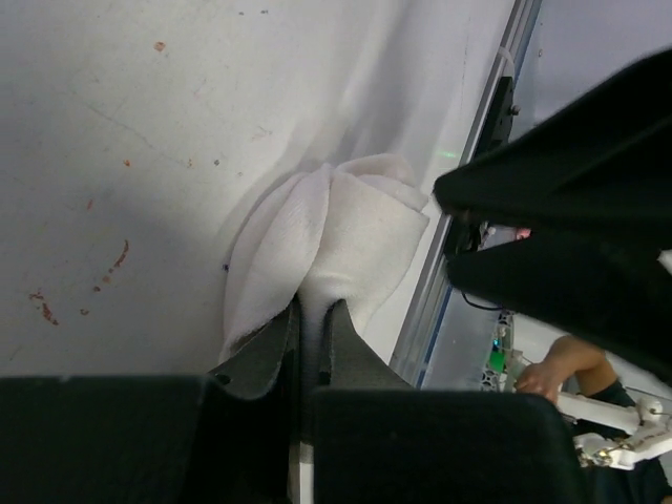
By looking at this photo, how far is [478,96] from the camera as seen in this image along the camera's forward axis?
344 millimetres

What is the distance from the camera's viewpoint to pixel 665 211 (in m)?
0.101

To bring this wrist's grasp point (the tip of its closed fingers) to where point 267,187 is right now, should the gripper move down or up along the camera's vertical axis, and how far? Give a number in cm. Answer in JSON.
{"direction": "up", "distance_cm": 4.0}

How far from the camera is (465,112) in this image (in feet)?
1.055

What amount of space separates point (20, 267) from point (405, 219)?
108 millimetres

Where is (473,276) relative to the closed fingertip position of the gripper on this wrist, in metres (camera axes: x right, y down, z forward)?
(0.063, -0.009, 0.020)

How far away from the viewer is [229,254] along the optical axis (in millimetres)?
126

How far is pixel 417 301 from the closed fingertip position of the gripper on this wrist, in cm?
17.2

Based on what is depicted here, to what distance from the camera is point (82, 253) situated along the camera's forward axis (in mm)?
88

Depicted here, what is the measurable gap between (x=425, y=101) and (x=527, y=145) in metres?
0.124

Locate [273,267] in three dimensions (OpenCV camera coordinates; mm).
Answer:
(-18, 4, 123)

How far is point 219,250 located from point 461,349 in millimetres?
426

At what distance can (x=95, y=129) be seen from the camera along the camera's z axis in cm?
8.5

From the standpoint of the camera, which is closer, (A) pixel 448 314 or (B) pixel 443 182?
(B) pixel 443 182

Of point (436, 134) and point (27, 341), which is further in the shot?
point (436, 134)

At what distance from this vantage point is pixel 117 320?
98mm

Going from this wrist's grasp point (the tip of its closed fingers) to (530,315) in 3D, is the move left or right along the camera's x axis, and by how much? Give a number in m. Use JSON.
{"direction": "right", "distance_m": 0.080}

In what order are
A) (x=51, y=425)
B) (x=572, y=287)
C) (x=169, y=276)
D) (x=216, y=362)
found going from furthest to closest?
(x=572, y=287), (x=216, y=362), (x=169, y=276), (x=51, y=425)

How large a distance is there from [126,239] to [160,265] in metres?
0.012

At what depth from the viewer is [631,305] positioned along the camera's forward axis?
144 millimetres

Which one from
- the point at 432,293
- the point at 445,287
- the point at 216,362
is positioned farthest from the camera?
the point at 445,287

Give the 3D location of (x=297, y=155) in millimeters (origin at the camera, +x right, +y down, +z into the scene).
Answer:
(-13, -35, 146)

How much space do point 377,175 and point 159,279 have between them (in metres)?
0.080

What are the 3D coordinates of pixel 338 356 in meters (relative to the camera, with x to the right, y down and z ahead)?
(0.001, 0.022, 0.089)

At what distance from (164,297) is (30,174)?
0.043 meters

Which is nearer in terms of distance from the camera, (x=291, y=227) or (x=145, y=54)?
(x=145, y=54)

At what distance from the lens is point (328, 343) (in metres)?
0.098
